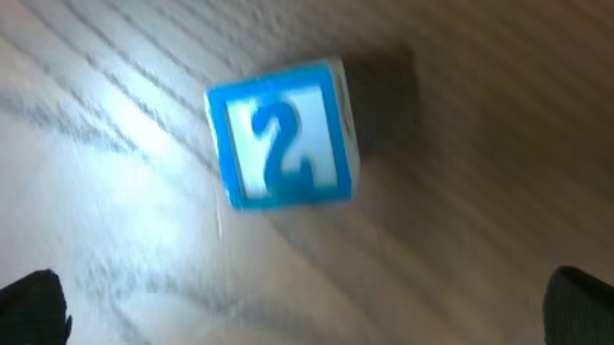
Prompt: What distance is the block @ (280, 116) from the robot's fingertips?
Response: approximately 3.9 cm

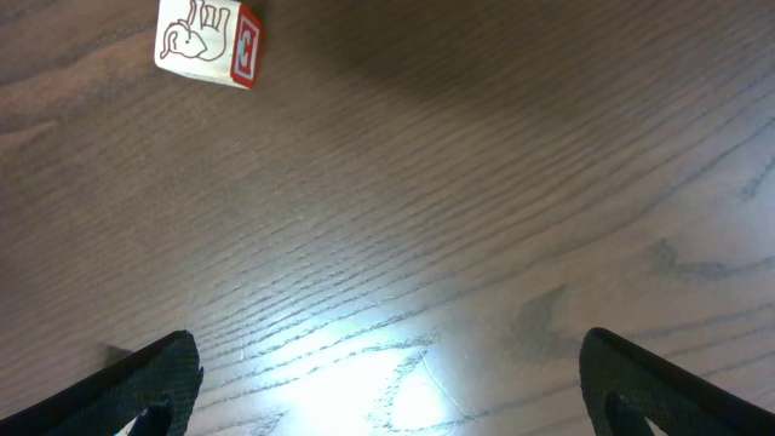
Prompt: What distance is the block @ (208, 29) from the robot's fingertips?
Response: approximately 13.8 cm

